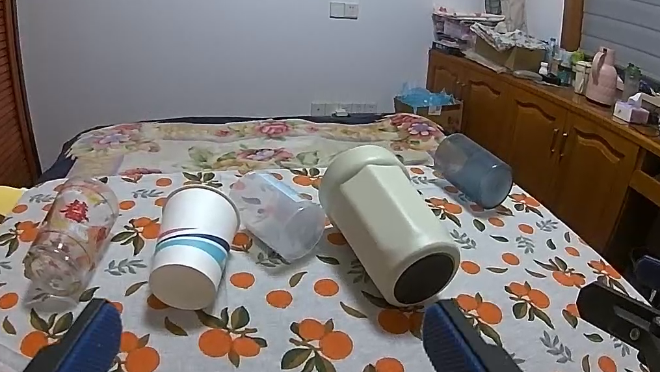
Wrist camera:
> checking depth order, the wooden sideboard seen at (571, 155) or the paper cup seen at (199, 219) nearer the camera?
paper cup
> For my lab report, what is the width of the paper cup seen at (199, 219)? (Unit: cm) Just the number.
5.3
